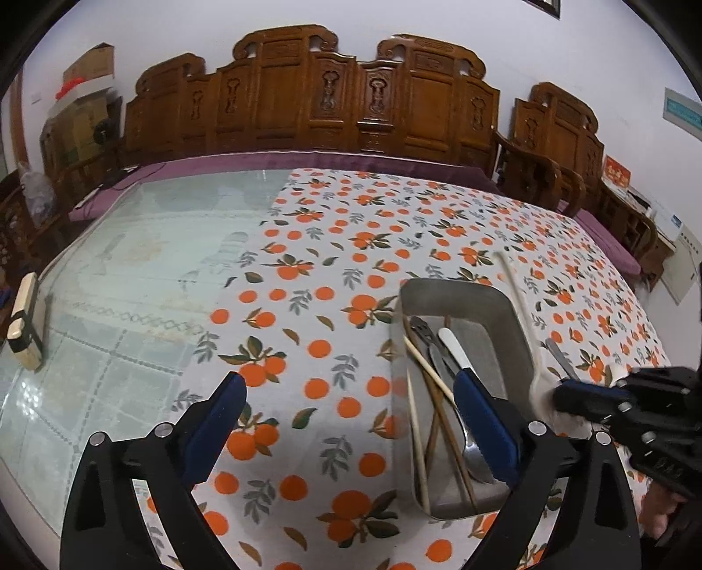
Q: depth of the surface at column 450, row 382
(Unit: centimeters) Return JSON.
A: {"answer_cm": 23.0}
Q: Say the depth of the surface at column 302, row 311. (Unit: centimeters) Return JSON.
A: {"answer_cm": 28.5}
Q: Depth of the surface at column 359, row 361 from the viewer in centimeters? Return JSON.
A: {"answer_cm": 24.8}
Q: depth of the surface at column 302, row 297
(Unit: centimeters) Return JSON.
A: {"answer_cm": 29.9}
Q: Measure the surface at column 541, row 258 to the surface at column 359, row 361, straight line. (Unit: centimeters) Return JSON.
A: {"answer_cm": 40.4}
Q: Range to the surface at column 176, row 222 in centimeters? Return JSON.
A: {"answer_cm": 41.8}
